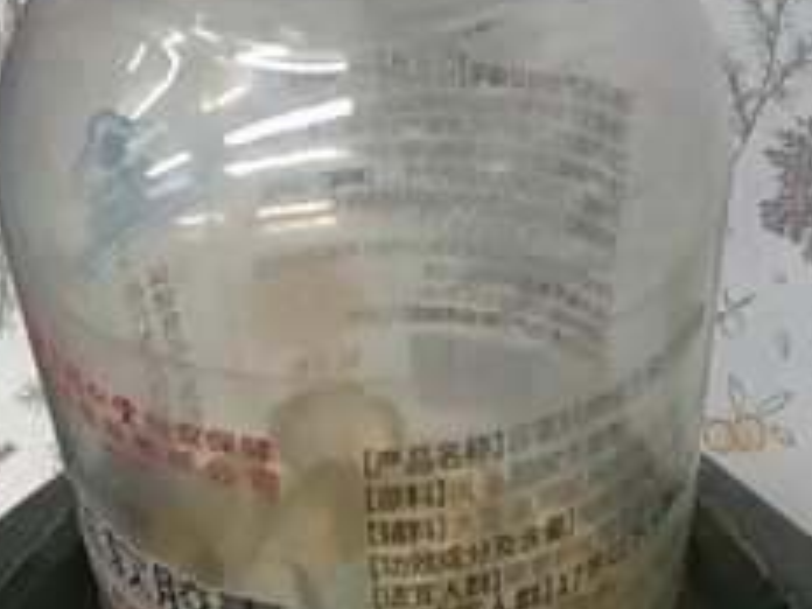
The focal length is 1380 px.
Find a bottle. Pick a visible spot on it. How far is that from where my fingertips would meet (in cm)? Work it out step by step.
Where the fingertips would meet: pixel (389, 477), depth ≈ 14.9 cm
Bottle: pixel (365, 92), depth ≈ 7.7 cm
Ahead = object depth - fingertip depth = 7.7 - 14.9 = -7.2 cm
Right of the fingertips ≈ 0.0 cm
Down from the fingertips ≈ -3.1 cm
Total distance = sqrt(ahead^2 + right^2 + down^2) = sqrt((-7.2)^2 + 0.0^2 + (-3.1)^2) = 7.8 cm
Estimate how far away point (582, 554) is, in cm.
9.8
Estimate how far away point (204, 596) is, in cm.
9.5
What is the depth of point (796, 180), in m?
0.399
